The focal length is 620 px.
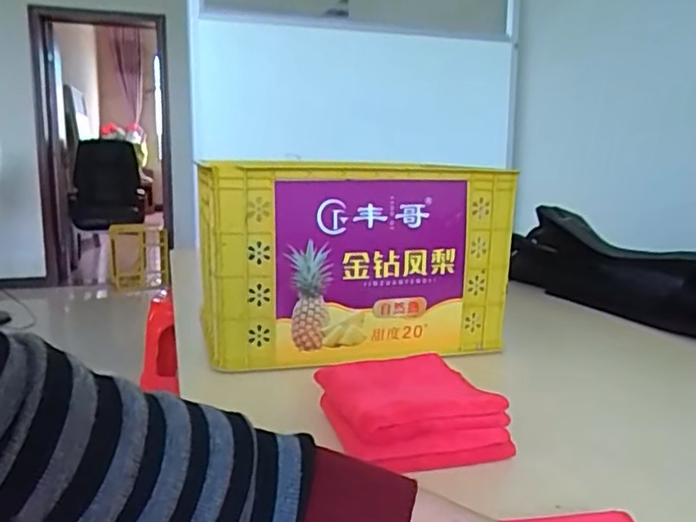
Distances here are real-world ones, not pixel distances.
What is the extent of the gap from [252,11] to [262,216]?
1.606 metres

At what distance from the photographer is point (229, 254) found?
2.780ft

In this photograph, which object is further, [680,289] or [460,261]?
[680,289]

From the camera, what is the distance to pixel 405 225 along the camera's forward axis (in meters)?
0.910

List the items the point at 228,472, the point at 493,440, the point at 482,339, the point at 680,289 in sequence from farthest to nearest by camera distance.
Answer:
1. the point at 680,289
2. the point at 482,339
3. the point at 493,440
4. the point at 228,472

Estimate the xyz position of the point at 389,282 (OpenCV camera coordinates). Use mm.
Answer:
(61, 33, 916)

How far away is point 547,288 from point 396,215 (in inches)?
27.02

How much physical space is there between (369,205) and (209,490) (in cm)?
65.1

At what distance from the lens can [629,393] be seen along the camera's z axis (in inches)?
32.27

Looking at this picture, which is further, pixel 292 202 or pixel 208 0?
pixel 208 0

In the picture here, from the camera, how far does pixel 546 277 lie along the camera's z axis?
1.442m

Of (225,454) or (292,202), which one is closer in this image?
(225,454)

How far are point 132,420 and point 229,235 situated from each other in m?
0.620

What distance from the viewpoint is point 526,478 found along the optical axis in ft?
2.073

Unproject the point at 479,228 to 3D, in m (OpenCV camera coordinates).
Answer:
(0.204, -0.051, 0.956)

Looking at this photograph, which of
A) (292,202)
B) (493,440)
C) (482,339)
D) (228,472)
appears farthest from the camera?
(482,339)

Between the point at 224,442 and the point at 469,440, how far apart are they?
0.413 m

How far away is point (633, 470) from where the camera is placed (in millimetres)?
624

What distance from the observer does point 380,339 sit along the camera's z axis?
36.64 inches

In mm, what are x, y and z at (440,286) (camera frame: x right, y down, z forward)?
(143, 40, 948)

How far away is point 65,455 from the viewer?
0.206 meters

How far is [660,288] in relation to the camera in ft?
4.004

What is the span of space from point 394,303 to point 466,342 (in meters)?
0.154
